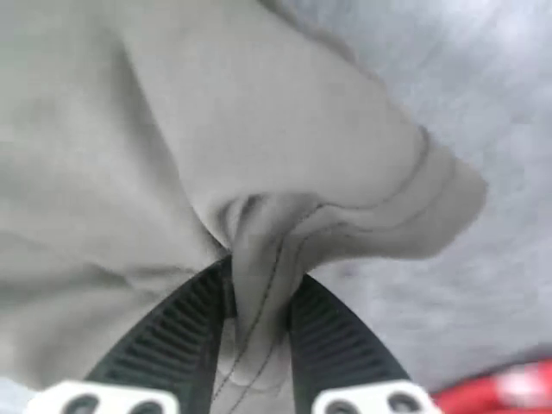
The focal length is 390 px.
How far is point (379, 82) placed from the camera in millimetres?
109

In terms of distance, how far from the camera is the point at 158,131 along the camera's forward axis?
12.1cm

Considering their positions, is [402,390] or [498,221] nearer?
[402,390]

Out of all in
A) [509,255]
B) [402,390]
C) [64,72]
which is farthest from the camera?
[509,255]

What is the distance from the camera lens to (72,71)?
115 millimetres

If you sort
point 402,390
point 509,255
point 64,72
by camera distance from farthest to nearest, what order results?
point 509,255
point 64,72
point 402,390

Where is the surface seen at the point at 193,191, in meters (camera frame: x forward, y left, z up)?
(0.127, 0.030, 0.005)

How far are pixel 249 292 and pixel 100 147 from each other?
2.58 inches

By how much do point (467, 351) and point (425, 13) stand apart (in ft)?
0.431

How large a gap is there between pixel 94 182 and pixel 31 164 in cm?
2.0

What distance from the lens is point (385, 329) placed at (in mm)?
158

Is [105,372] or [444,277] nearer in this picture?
[105,372]

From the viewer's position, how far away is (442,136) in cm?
11.8

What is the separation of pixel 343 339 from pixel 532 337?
0.356 ft

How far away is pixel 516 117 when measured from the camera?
0.117 meters

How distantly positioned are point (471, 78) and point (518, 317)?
3.86 inches

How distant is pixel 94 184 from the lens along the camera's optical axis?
128 mm

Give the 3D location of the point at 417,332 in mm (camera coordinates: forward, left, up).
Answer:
(158, -54, -51)

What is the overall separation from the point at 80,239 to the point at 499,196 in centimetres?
14.2

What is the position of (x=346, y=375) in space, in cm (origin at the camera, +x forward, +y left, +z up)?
(8.4, -1.3, -3.6)

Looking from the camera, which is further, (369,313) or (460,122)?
(369,313)

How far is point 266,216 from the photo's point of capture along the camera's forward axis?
4.78 inches

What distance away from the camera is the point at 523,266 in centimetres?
14.2
